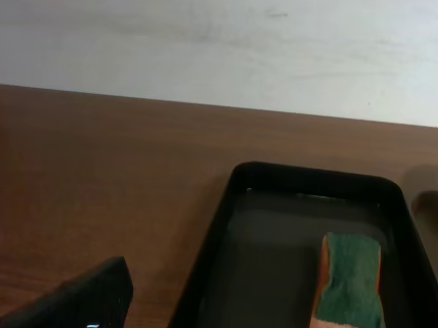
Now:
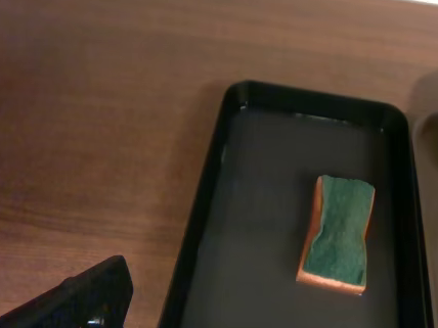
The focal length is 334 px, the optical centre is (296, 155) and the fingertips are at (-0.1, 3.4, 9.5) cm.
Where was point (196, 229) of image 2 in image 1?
[201, 284]
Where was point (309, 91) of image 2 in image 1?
[309, 169]
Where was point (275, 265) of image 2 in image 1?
[284, 325]
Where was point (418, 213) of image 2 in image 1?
[428, 265]
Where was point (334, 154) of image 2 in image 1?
[336, 226]
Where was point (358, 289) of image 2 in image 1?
out of view
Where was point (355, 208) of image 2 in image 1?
[363, 260]
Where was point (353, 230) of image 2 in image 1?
[364, 278]
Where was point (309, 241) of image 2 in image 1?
[319, 293]
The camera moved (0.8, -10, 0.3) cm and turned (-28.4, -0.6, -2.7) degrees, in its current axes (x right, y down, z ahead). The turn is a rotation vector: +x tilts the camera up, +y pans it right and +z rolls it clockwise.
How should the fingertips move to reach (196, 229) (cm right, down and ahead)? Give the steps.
Match in image 1: (201, 284)
Lens distortion: small
Without the rotation = (201, 284) rotated by (28.4, 0.6, 2.7) degrees = (208, 108)
Shift in y = 108 - 229 = -121 px
Pixels from centre = 108 - 155 = -47 px
Depth = (focal length * move down - pixels from centre * move ahead) / shift = (334 * (-10) - (-47) * 0.3) / (-121) = (-3340 - (-14.1)) / (-121) = -3325.9 / (-121) = 27.5 cm
Right of the camera = (x - centre x) * depth / focal length = (196 - 296) * 27.5 / 334 = -8.2 cm
Down from the camera = (y - centre y) * depth / focal length = (229 - 155) * 27.5 / 334 = 6.1 cm
Offset = (right, down, depth) - fingertips = (-8.2, 6.1, 27.5) - (-0.1, 3.4, 9.5) = (-8.1, 2.7, 18.0) cm
Between the fingers? no
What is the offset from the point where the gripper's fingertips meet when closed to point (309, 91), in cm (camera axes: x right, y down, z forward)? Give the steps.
Match in image 1: (309, 169)
Lens distortion: small
Without the rotation = (309, 169) rotated by (28.4, 0.6, 2.7) degrees = (318, -7)
Shift in y = -7 - 91 = -98 px
Pixels from centre = -7 - 155 = -162 px
Depth = (focal length * move down - pixels from centre * move ahead) / shift = (334 * (-10) - (-162) * 0.3) / (-98) = (-3340 - (-48.6)) / (-98) = -3291.4 / (-98) = 33.6 cm
Right of the camera = (x - centre x) * depth / focal length = (309 - 296) * 33.6 / 334 = 1.3 cm
Down from the camera = (y - centre y) * depth / focal length = (91 - 155) * 33.6 / 334 = -6.4 cm
Offset = (right, down, depth) - fingertips = (1.3, -6.4, 33.6) - (-0.1, 3.4, 9.5) = (1.4, -9.8, 24.1) cm
Between the fingers? no
